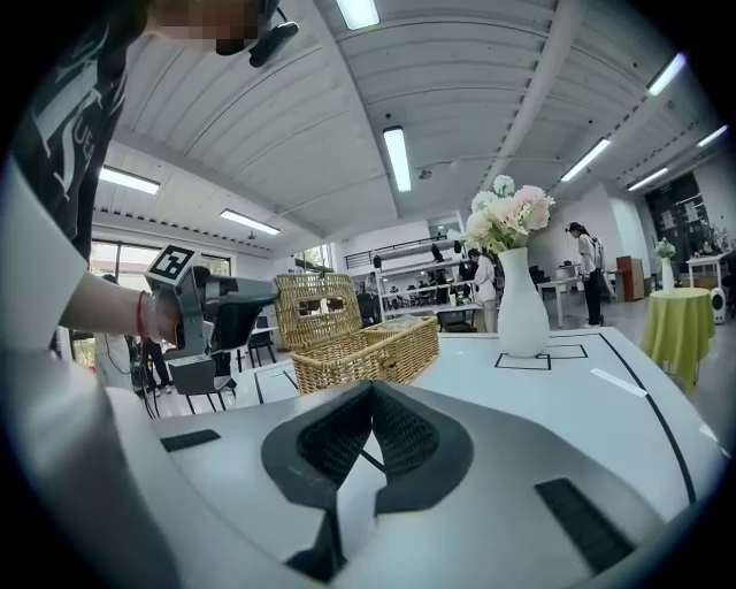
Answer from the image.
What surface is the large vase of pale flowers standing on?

A white table with black line markings

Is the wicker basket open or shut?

Open

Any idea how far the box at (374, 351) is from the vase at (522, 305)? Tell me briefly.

277 millimetres or so.

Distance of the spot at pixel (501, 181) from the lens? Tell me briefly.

Looks like 257 millimetres.

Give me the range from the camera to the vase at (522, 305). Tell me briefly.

Maybe 254 millimetres.

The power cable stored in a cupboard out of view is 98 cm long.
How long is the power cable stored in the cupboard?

98 cm

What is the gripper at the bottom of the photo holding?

The gripper isn't holding anything.

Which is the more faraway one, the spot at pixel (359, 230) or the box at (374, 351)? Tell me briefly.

Farther: the spot at pixel (359, 230)

